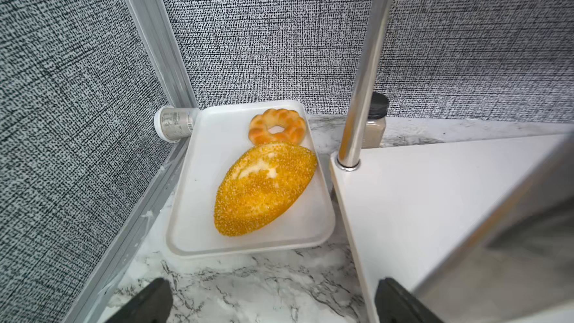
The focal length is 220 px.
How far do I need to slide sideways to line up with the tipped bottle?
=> My estimate is 18.2 cm to the left.
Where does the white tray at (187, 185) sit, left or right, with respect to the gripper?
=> Confirmed: left.
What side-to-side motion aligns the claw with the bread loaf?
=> Estimate: 0.5 cm to the left.
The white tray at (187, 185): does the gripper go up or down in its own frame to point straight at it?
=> You'd move down.
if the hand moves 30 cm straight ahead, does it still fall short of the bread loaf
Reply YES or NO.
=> NO
